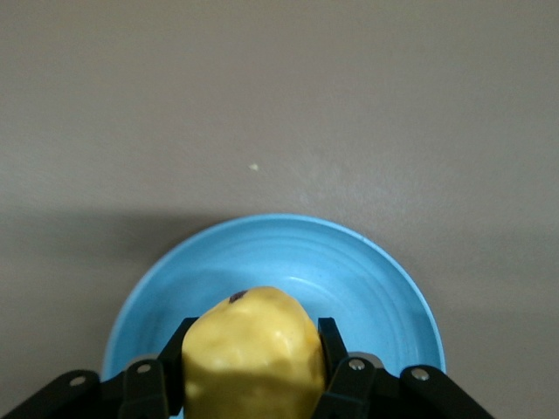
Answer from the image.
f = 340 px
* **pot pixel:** no pot in view
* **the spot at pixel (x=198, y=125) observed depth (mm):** 214
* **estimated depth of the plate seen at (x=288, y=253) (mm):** 204
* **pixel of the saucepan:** not visible
